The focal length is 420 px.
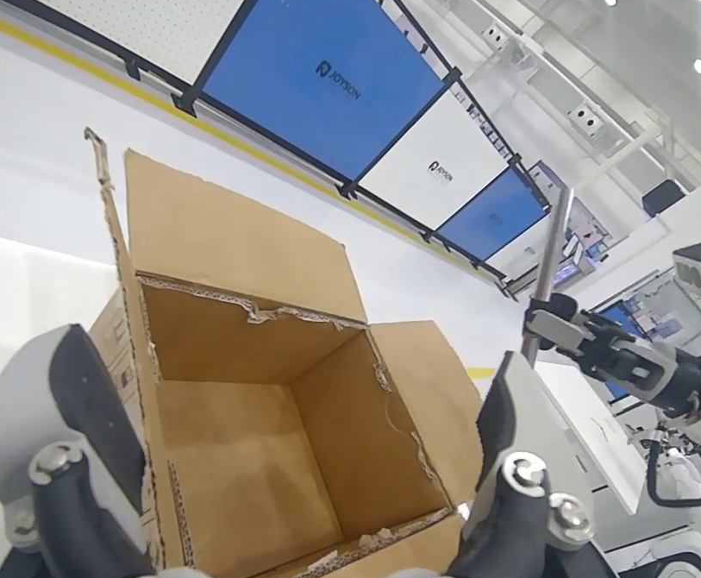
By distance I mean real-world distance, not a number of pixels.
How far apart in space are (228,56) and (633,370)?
8.153ft

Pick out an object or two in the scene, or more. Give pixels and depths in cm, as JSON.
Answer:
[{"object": "open cardboard box", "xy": [256, 346], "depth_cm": 44.8}]

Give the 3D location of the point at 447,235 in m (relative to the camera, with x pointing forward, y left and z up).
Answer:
(4.647, -1.029, 0.561)

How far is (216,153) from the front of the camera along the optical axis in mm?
2293

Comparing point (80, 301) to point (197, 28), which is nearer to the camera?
point (80, 301)

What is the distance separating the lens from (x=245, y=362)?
1.530ft

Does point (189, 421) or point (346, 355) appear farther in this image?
point (346, 355)

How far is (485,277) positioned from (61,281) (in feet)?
18.27

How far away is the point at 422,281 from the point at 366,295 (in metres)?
1.08

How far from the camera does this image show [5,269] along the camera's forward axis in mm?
378

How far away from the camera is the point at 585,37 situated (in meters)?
8.18

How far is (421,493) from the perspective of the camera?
420 mm

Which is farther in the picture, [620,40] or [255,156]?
[620,40]

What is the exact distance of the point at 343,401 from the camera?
496mm

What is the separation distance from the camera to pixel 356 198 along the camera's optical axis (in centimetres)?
362.9

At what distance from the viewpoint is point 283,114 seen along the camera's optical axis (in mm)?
2702

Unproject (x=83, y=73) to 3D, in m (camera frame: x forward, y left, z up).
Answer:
(1.804, 1.214, 0.991)

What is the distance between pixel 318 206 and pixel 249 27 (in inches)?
44.26
